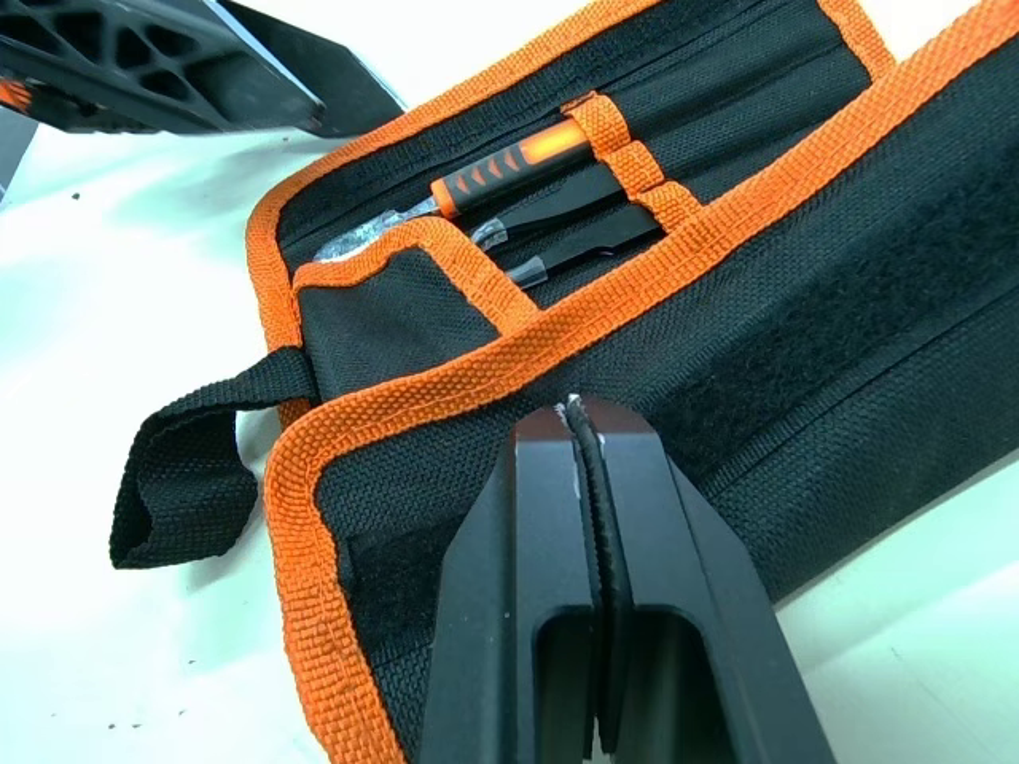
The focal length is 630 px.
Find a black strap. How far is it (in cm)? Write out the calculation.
Pixel: (185, 500)
Edges: (142, 567), (254, 365)
Apparent size = √((254 - 142)² + (567 - 365)²) = 231 px
Real size ≈ 4.3 cm
Depth = focal length × real size / apparent size = 630 × 4.3 / 231 = 11.7 cm
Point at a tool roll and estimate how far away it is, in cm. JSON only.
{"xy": [801, 303], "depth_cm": 9.9}
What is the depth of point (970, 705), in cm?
8.4
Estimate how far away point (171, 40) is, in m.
0.135
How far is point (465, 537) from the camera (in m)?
0.069
